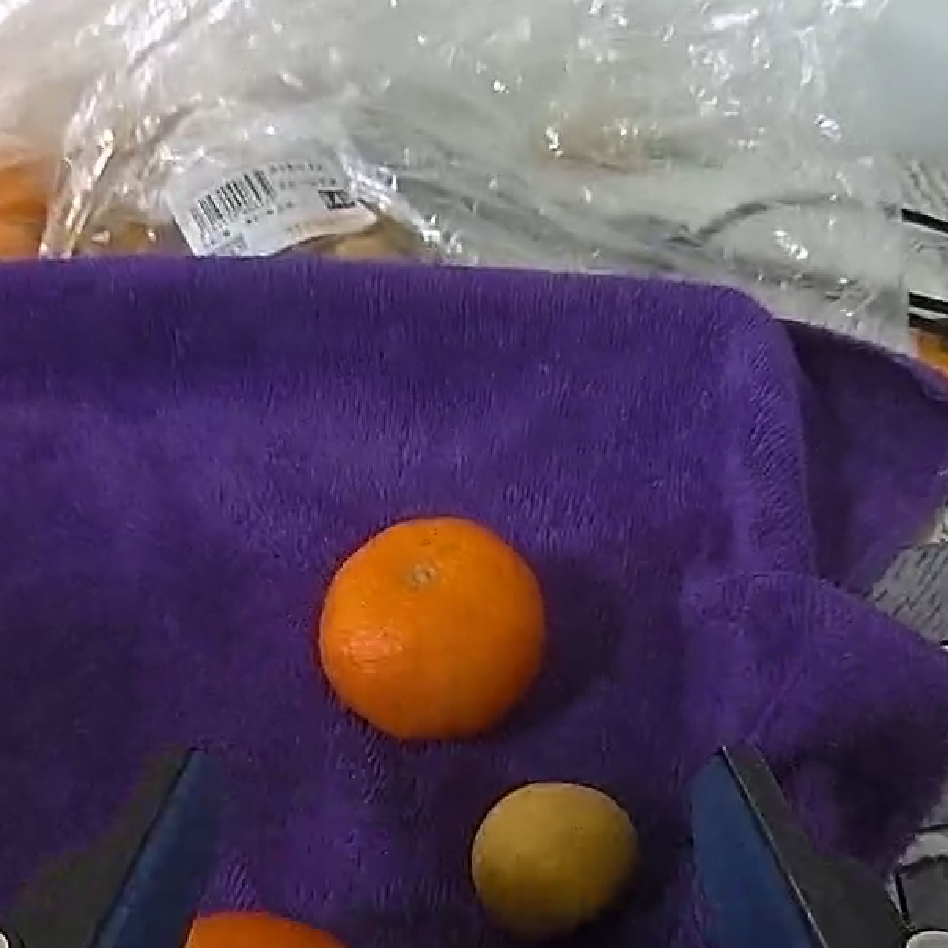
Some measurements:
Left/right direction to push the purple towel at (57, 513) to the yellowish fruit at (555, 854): right.
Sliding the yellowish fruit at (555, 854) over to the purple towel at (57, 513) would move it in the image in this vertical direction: up.
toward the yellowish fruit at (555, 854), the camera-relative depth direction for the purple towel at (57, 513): closer
